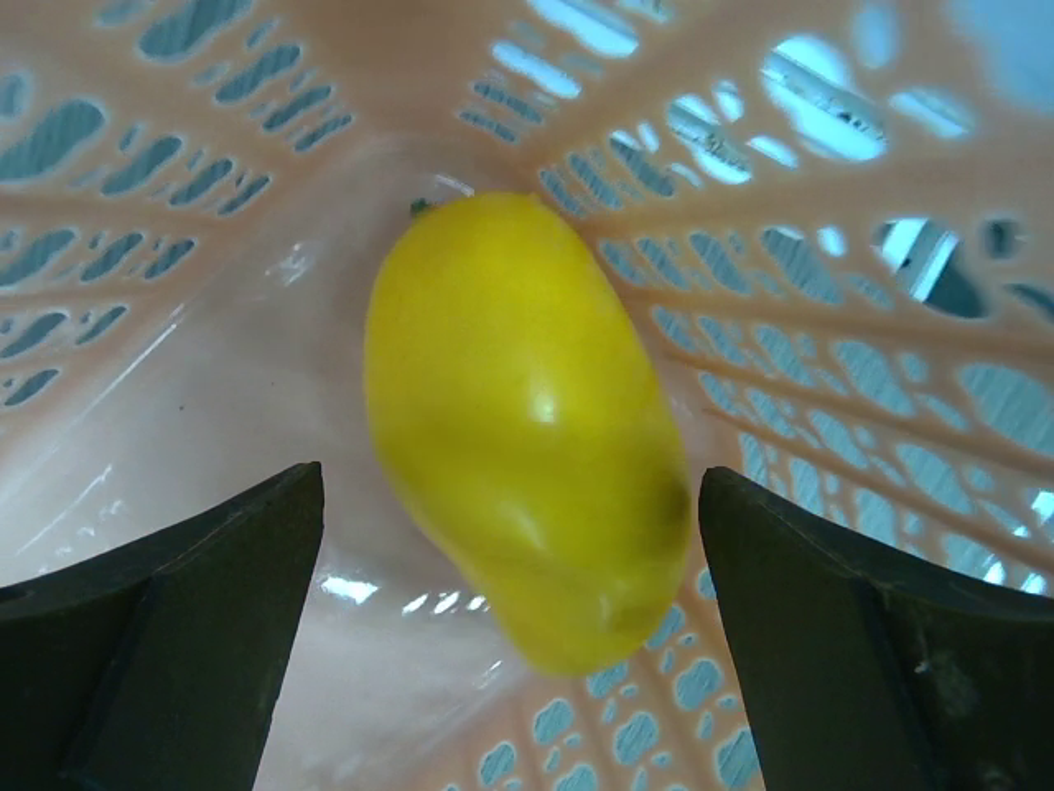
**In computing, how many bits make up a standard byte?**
Eight bits

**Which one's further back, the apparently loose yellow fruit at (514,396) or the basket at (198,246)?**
the basket

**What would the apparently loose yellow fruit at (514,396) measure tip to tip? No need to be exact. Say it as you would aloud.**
one hundred three millimetres

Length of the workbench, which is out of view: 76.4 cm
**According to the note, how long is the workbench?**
The workbench is 76.4 cm long.

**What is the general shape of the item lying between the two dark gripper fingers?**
It is a rounded, elongated shape that narrows toward one end.

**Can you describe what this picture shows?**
A shiny yellow object that looks like a fruit rests inside a peach-coloured plastic basket with perforated sides, with two dark gripper fingers reaching in from the lower corners.

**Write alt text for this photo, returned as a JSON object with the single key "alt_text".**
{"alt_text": "A smooth yellow fruit-like object in a pale orange basket with slotted sides, seen between two dark gripper fingers."}

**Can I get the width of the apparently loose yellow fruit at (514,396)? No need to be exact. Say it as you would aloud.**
sixty-one millimetres

